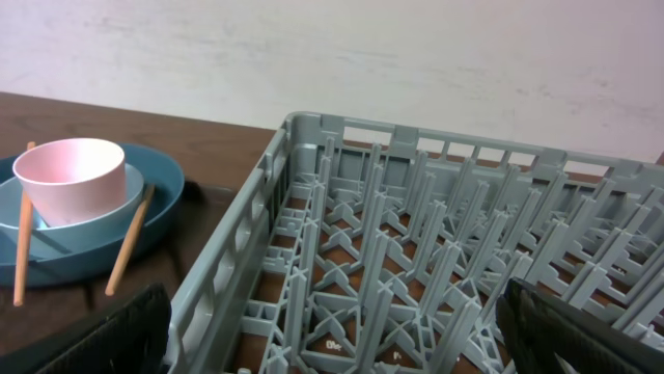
### I'd like the distance from the camera to the pink-white cup. Report lengths in millimetres.
299 millimetres

### Report the distance the wooden chopstick at <139, 216> lies ahead of the fingertips along the gripper's heading. Report lengths in millimetres.
176 millimetres

### In this wrist-cam shot, is the wooden chopstick at <139, 216> on the left or the right side of the fingers?
Left

### Determine whether the pink-white cup is positioned to the right of the gripper in the frame.
No

